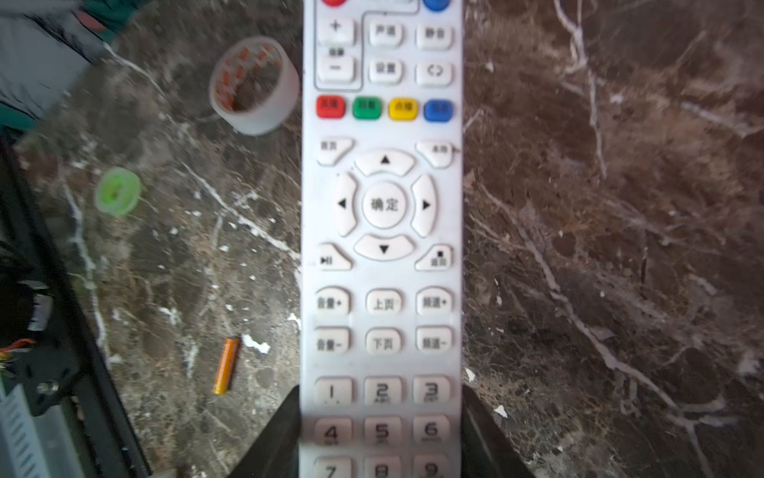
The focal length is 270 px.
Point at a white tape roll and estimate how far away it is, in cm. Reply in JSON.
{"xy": [256, 53], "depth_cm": 29.1}
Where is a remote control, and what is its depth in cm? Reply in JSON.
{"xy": [380, 304], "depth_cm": 7.6}
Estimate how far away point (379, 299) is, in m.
0.076
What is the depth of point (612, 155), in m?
0.201
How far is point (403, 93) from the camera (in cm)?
7.9
